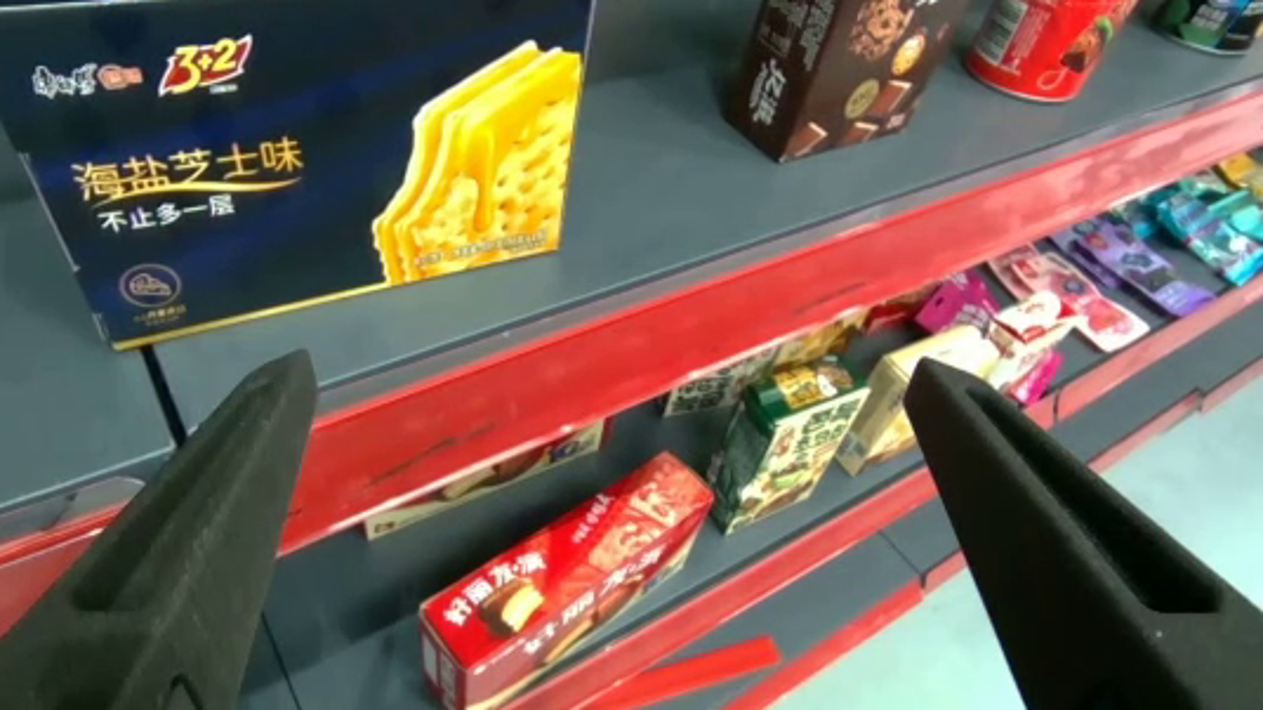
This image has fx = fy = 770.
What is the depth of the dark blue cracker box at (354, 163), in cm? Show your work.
Physical span ≈ 15.7 cm
Endpoints: (27, 163), (569, 163)
Apparent span = 569 - 27 = 542 px
Distance = focal length · physical span / apparent span = 770 · 15.7 / 542 = 22.3 cm
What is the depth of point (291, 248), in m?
0.24
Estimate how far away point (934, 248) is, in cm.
37.5
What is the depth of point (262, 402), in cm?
10.5
